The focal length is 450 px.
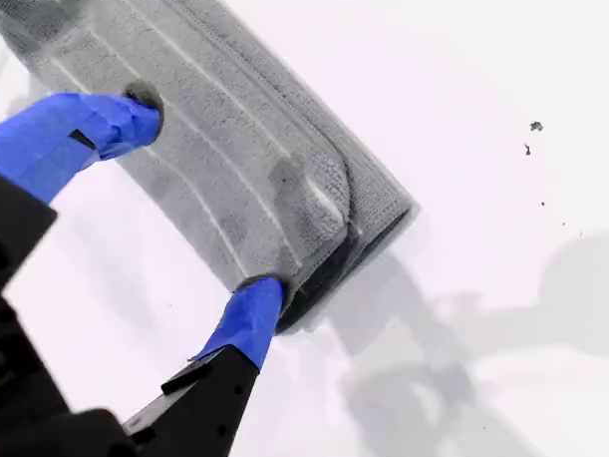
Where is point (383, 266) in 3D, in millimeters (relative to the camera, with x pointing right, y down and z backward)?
(32, 16, -183)

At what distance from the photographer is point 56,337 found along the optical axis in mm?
265

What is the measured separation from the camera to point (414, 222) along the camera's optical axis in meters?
0.179

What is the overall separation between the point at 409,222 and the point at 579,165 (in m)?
0.061

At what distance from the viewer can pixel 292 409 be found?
201 millimetres

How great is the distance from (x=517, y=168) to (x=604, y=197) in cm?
2.9

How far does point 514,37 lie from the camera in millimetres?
152

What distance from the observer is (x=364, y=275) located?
7.31 inches

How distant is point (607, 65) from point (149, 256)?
0.694ft

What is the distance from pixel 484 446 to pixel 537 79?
0.135 metres

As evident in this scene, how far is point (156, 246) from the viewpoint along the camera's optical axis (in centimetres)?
23.3

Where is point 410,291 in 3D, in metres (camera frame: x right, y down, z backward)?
(0.042, 0.025, -0.180)

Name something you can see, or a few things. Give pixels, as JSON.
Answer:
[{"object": "folded towel", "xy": [247, 152]}]

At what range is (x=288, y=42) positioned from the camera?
184 mm

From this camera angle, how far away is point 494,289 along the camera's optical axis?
17.0cm
